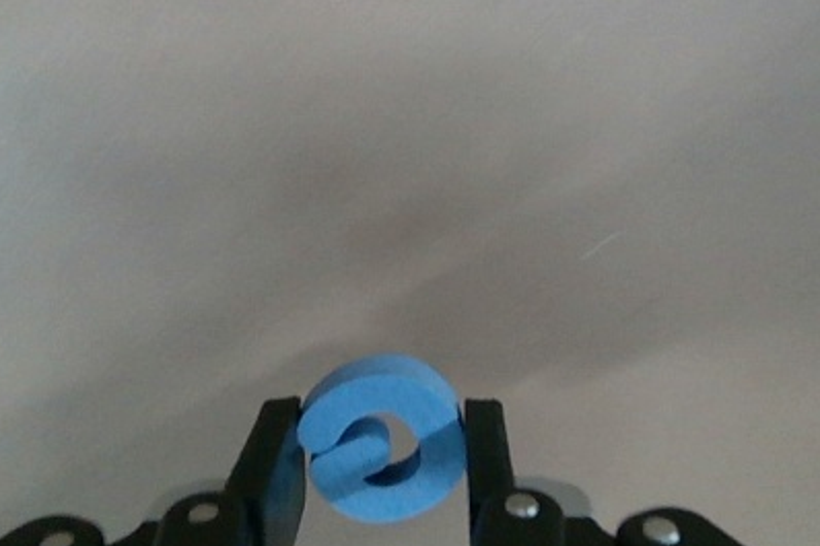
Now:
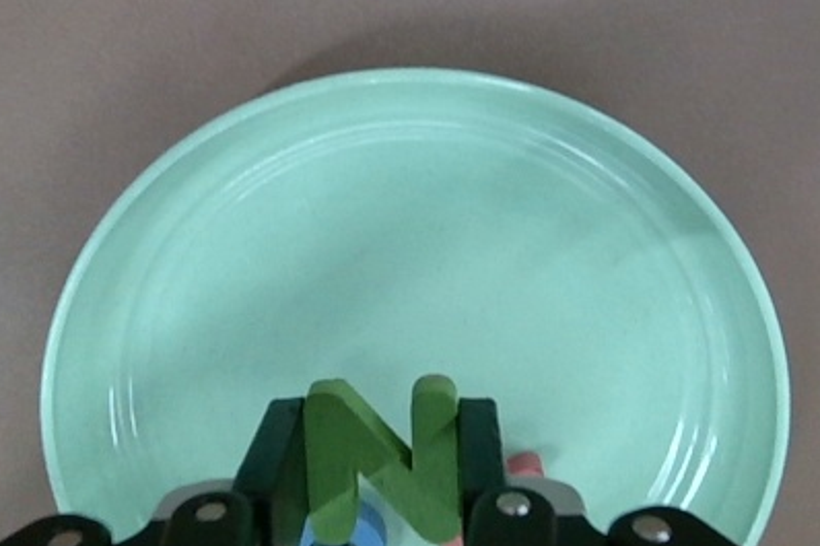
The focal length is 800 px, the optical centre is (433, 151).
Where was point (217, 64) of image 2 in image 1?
out of view
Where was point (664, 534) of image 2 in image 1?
on the gripper
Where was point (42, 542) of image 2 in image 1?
on the gripper
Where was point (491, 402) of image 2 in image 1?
on the gripper
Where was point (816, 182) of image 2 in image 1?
out of view
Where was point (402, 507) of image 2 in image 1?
moved
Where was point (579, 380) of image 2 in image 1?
out of view
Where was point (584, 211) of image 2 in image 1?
out of view
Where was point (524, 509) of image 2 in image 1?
on the gripper
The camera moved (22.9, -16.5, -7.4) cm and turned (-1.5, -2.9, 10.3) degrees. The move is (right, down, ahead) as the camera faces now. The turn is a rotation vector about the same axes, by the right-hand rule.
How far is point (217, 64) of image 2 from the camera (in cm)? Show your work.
Match in image 1: out of view, so can't triangulate
Depth ~ 21.4 cm
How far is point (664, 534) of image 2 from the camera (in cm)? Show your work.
Match in image 1: it moves with the camera, so can't triangulate
Depth ~ 10.6 cm
